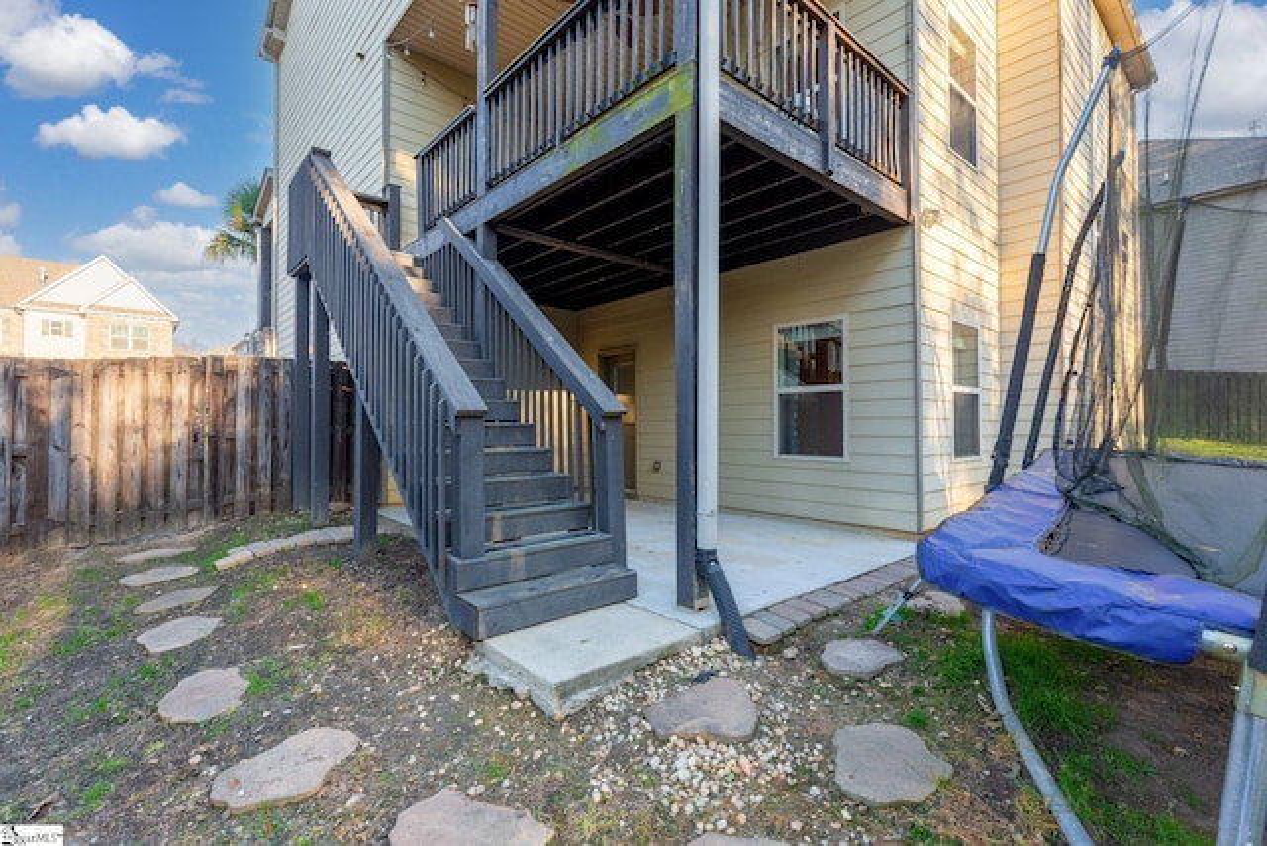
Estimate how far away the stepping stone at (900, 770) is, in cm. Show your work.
Edges: (834, 768), (953, 768)
Actual span ~ 37.9 cm
Span in the image = 953 - 834 = 119 px
Focal length ~ 570 px
Distance = focal length * actual span / span in the image = 570 * 37.9 / 119 = 181.5 cm
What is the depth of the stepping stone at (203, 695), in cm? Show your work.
Edges: (157, 713), (247, 679)
Actual span ~ 38.6 cm
Span in the image = sqrt((247 - 157)**2 + (713 - 679)**2) = 96 px
Distance = focal length * actual span / span in the image = 570 * 38.6 / 96 = 229.2 cm
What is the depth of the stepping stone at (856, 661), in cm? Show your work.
Edges: (820, 658), (903, 658)
Actual span ~ 36.4 cm
Span in the image = 903 - 820 = 83 px
Distance = focal length * actual span / span in the image = 570 * 36.4 / 83 = 250.0 cm
